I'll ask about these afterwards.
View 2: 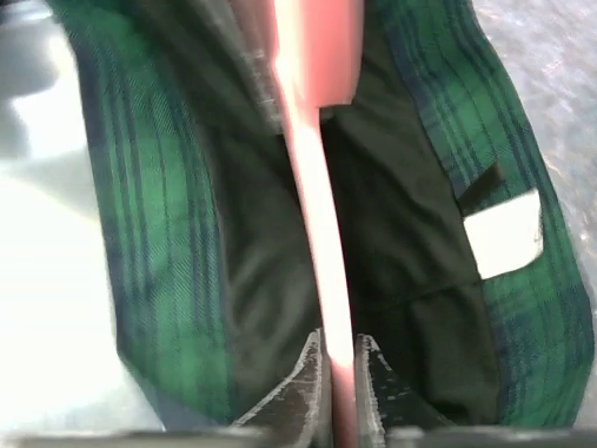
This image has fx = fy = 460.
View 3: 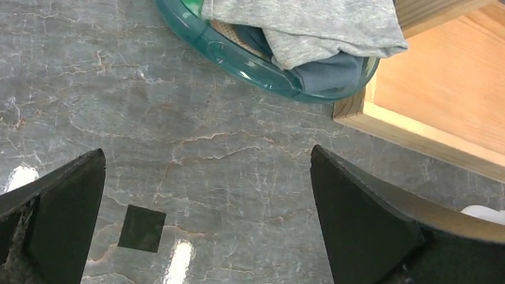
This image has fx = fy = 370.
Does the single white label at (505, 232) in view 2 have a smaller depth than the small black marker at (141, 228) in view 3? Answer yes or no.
yes
